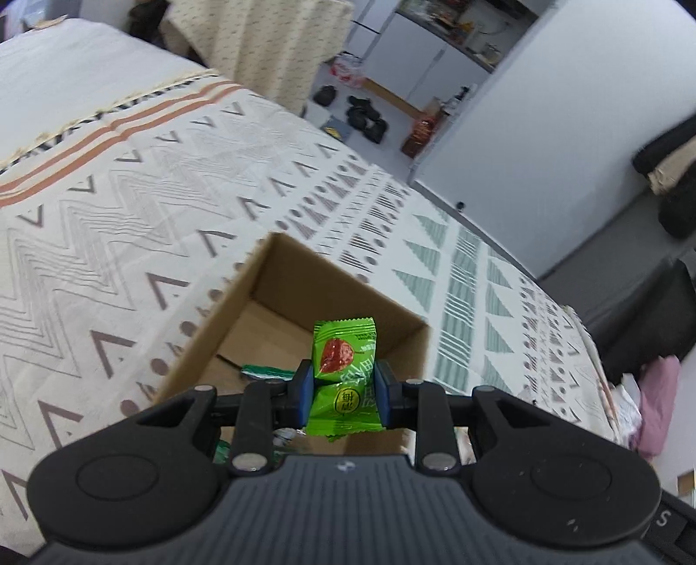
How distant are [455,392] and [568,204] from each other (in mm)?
1409

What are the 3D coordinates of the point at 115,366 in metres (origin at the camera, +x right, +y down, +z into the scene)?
(-0.185, 0.062, 0.208)

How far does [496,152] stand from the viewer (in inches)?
49.69

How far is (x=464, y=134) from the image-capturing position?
126.4cm

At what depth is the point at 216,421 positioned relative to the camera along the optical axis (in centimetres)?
8.8

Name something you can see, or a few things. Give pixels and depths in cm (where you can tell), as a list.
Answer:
- open cardboard box (261,270)
- green candy packet (344,357): 14.1 cm
- green-and-white packet (268,372)

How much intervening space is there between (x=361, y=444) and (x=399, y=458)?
0.20 metres

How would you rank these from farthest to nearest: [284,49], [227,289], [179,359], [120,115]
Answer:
[284,49] → [120,115] → [227,289] → [179,359]

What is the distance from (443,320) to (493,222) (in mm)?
1287

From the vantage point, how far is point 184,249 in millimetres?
299

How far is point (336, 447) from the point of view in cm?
25.5

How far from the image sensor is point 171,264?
0.929 ft

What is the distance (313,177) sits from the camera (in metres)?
0.49

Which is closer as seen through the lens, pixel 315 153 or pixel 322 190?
pixel 322 190

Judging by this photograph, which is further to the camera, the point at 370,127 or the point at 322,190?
the point at 370,127

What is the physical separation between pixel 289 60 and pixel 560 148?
119.9cm

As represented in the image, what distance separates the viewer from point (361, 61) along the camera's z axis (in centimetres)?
203.8

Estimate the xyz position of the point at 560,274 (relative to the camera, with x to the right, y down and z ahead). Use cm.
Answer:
(113.6, -8.2, 142.9)
